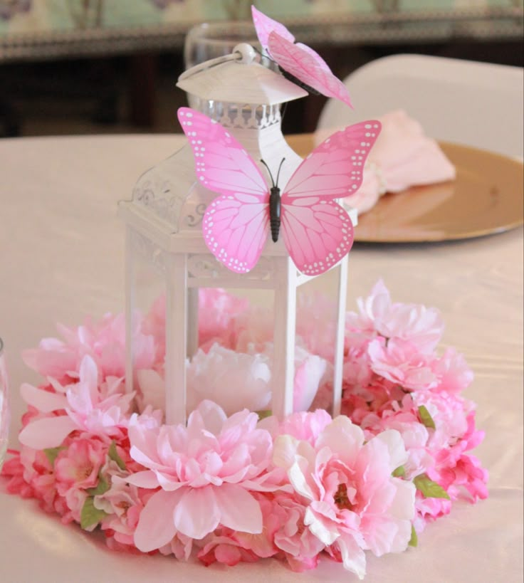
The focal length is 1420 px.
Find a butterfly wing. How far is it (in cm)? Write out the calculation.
Pixel: (236, 191)
Edge pixels: (202, 113), (250, 268)
Apparent size = sqrt((250 - 202)**2 + (268 - 113)**2) = 162 px
Actual size ~ 12.0 cm
Depth = focal length * actual size / apparent size = 1420 * 12.0 / 162 = 105.2 cm
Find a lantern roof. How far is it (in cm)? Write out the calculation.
Pixel: (240, 85)
Edge pixels: (179, 80), (306, 92)
Apparent size = sqrt((306 - 179)**2 + (92 - 80)**2) = 128 px
Actual size ~ 9.7 cm
Depth = focal length * actual size / apparent size = 1420 * 9.7 / 128 = 107.6 cm
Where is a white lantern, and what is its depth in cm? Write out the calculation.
Pixel: (185, 245)
Edge pixels: (182, 421), (225, 62)
Apparent size = sqrt((225 - 182)**2 + (421 - 62)**2) = 362 px
Actual size ~ 28.0 cm
Depth = focal length * actual size / apparent size = 1420 * 28.0 / 362 = 109.8 cm
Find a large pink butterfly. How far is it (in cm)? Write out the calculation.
Pixel: (259, 201)
Edge pixels: (201, 183), (346, 211)
Apparent size = sqrt((346 - 201)**2 + (211 - 183)**2) = 148 px
Actual size ~ 11.0 cm
Depth = focal length * actual size / apparent size = 1420 * 11.0 / 148 = 105.5 cm
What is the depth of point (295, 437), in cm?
108.8
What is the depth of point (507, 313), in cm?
155.6
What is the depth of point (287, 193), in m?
1.067
